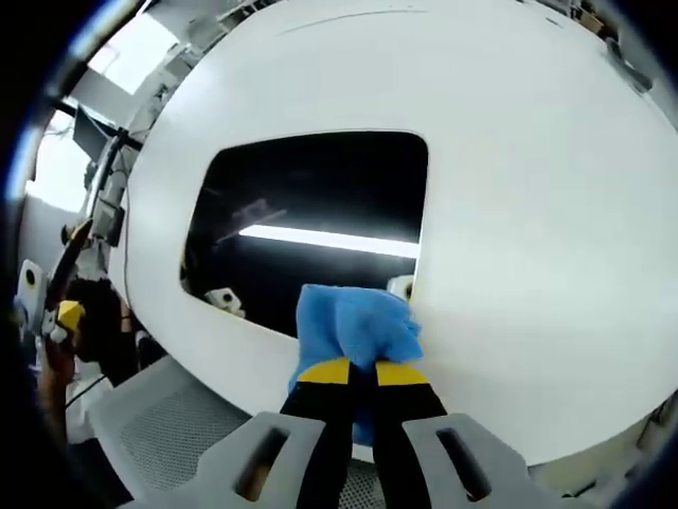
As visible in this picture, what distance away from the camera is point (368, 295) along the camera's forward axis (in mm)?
109

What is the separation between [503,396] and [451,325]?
70 mm

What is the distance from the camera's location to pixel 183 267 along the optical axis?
190 millimetres

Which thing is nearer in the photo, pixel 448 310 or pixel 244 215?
pixel 448 310

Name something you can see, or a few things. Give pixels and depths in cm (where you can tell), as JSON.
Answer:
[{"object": "bunched blue cleaning cloth", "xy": [354, 327], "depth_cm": 10.3}, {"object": "white round table", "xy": [531, 212], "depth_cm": 11.8}, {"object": "mirror", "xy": [318, 202]}]

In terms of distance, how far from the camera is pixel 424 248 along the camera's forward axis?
0.441 feet

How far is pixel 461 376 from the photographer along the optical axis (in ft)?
0.38

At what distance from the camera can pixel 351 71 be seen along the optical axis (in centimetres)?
17.8

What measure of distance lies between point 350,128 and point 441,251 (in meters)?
0.12

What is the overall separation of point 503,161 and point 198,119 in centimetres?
42.3

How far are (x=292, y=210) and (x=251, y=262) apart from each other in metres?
0.05

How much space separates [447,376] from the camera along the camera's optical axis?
119mm

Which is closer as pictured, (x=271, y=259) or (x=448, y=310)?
(x=448, y=310)

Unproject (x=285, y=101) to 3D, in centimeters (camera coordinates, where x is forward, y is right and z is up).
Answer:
(19.2, -7.4, 17.3)

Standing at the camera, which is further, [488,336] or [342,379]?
[488,336]

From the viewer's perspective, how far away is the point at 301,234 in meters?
0.15

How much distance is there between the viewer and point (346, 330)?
0.342ft

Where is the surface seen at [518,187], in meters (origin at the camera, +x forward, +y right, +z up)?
(0.122, 0.119, 0.052)
